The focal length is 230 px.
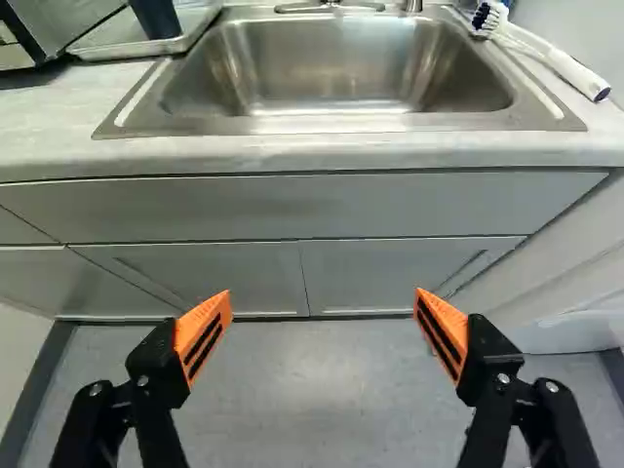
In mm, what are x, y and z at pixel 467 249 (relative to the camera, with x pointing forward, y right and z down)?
(510, 320, 14)

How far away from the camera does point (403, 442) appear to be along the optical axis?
2.694 feet

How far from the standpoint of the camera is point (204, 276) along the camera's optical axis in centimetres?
61.3

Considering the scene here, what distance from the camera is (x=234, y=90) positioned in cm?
57.5

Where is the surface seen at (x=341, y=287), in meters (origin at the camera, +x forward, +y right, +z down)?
(0.699, 0.061, 0.133)

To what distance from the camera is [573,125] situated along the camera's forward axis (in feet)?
0.979

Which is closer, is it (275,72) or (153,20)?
(153,20)

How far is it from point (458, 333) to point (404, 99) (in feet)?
2.365

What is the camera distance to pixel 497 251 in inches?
20.47

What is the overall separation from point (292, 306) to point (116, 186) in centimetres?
65.6

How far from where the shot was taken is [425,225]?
0.426 metres

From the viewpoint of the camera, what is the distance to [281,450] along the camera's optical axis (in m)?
0.810

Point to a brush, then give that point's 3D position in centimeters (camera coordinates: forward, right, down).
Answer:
(561, 69), at (36.2, 39.2, -28.4)

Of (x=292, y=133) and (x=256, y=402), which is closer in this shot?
(x=292, y=133)

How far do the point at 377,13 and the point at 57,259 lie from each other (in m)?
0.928

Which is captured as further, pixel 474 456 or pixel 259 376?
pixel 259 376

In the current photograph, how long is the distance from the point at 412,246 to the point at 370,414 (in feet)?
2.427

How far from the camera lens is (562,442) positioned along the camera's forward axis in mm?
78
